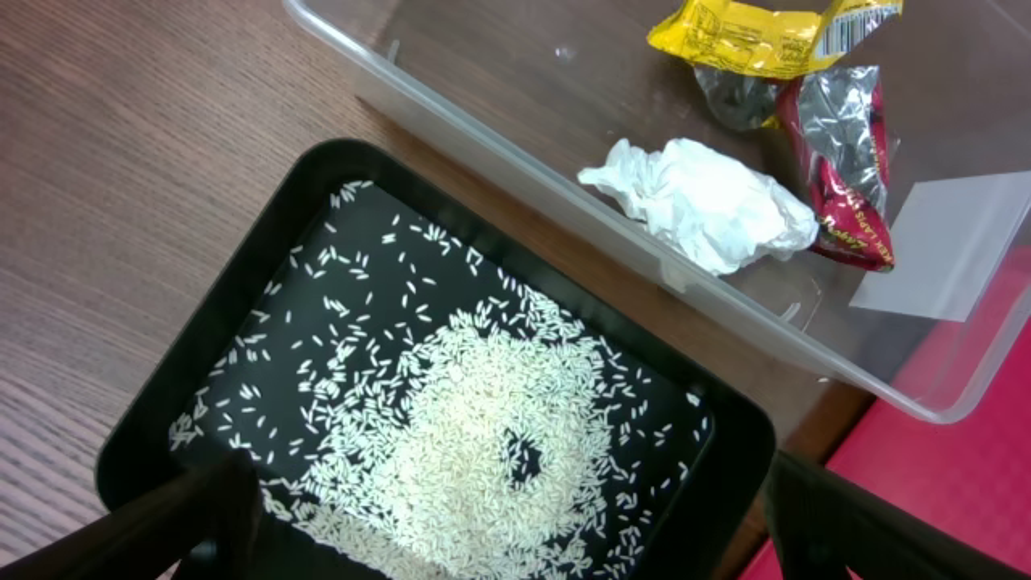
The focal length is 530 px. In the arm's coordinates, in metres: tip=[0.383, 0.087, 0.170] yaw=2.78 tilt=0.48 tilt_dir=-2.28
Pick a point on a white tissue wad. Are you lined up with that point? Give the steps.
White tissue wad: at (717, 210)
Spot straight below the gripper: (453, 355)
Gap right in the image ≈ 0.125 m
Gap up in the image ≈ 0.073 m
Image right, in the arm's axes = (cos(yaw), sin(yaw)) = (cos(2.78), sin(2.78)) = (-0.935, 0.354)
Image up, in the arm's axes = (-sin(yaw), cos(yaw)) = (-0.354, -0.935)
Move = gap right * image right + gap up * image up = 0.125 * (-0.935, 0.354) + 0.073 * (-0.354, -0.935) = (-0.143, -0.024) m
New position = tip + move = (0.383, 0.087) + (-0.143, -0.024) = (0.240, 0.063) m
Distance to move = sqrt((-0.143)^2 + (-0.024)^2) = 0.145 m
Lined up (within 0.02 m)? 0.145 >= 0.02, so no
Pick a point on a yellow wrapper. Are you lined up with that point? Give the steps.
Yellow wrapper: at (735, 37)
Spot straight below the gripper: (453, 355)
Gap right in the image ≈ 0.133 m
Gap up in the image ≈ 0.157 m
Image right, in the arm's axes = (cos(yaw), sin(yaw)) = (cos(2.78), sin(2.78)) = (-0.935, 0.354)
Image up, in the arm's axes = (-sin(yaw), cos(yaw)) = (-0.354, -0.935)
Move = gap right * image right + gap up * image up = 0.133 * (-0.935, 0.354) + 0.157 * (-0.354, -0.935) = (-0.180, -0.100) m
New position = tip + move = (0.383, 0.087) + (-0.180, -0.100) = (0.203, -0.013) m
Distance to move = sqrt((-0.180)^2 + (-0.100)^2) = 0.206 m
Lined up (within 0.02 m)? 0.206 >= 0.02, so no
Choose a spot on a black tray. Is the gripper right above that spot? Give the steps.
Black tray: at (728, 456)
Spot straight below the gripper: (453, 355)
Gap right in the image ≈ 0.152 m
Gap up in the image ≈ -0.058 m
Image right, in the arm's axes = (cos(yaw), sin(yaw)) = (cos(2.78), sin(2.78)) = (-0.935, 0.354)
Image up, in the arm's axes = (-sin(yaw), cos(yaw)) = (-0.354, -0.935)
Move = gap right * image right + gap up * image up = 0.152 * (-0.935, 0.354) + (-0.058) * (-0.354, -0.935) = (-0.122, 0.108) m
New position = tip + move = (0.383, 0.087) + (-0.122, 0.108) = (0.261, 0.195) m
Distance to move = sqrt((-0.122)^2 + 0.108^2) = 0.163 m
Lined up (within 0.02 m)? 0.163 >= 0.02, so no
